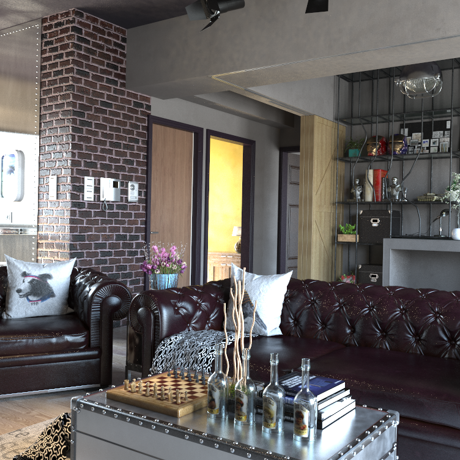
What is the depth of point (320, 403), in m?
2.23
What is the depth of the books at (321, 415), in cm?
223.7
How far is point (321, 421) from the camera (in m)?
2.23
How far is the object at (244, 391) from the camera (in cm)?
209.6
